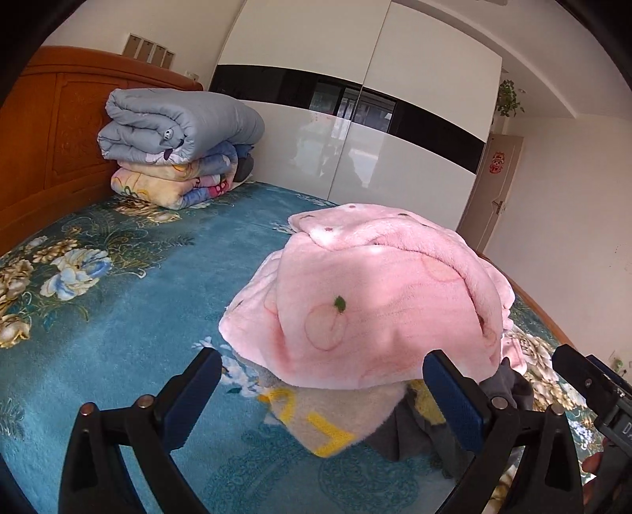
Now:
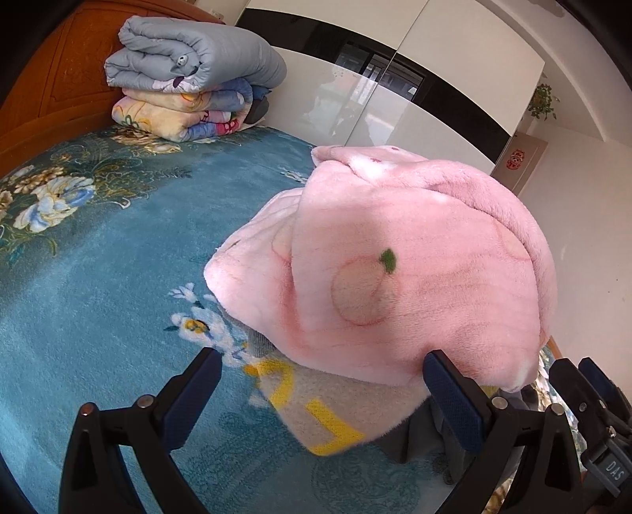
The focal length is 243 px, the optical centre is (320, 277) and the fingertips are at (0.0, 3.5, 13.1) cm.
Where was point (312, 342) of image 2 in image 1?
[297, 367]
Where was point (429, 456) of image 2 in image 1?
[424, 455]
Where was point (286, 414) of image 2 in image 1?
[293, 426]
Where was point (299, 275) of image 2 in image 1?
[284, 322]
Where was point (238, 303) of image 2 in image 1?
[246, 347]
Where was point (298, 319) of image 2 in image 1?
[287, 353]
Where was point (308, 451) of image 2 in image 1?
[313, 454]
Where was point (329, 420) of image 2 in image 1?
[324, 426]
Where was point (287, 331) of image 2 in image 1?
[281, 362]
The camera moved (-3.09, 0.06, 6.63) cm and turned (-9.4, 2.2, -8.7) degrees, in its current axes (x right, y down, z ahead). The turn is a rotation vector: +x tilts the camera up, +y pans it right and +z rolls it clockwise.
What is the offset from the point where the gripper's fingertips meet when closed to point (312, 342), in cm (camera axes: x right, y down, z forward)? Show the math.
In image 1: (297, 367)
Lens distortion: small
Without the rotation = (297, 367) rotated by (9.4, -2.2, 8.7) degrees = (279, 319)
Shift in x = 279 - 312 = -33 px
Pixels from centre = 279 - 320 = -41 px
Depth = (focal length * move right - pixels from centre * move ahead) / shift = (243 * (-3.09) - (-41) * 6.63) / (-33) = (-750.87 - (-271.83)) / (-33) = -479.04 / (-33) = 14.5 cm
Right of the camera = (x - centre x) * depth / focal length = (312 - 320) * 14.5 / 243 = -0.5 cm
Down from the camera = (y - centre y) * depth / focal length = (342 - 277) * 14.5 / 243 = 3.9 cm
Offset = (right, down, depth) - fingertips = (-0.5, 3.9, 14.5) - (0.0, 3.5, 13.1) = (-0.5, 0.4, 1.4) cm
Between the fingers? maybe
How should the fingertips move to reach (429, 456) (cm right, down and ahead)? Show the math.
In image 1: (424, 455)
Lens distortion: too large to triangulate
Estimated depth: about 19.5 cm
Right of the camera: about 12.1 cm
Down from the camera: about 19.9 cm
Offset = (right, down, depth) - fingertips = (12.1, 19.9, 19.5) - (0.0, 3.5, 13.1) = (12.1, 16.4, 6.4) cm
Between the fingers? no
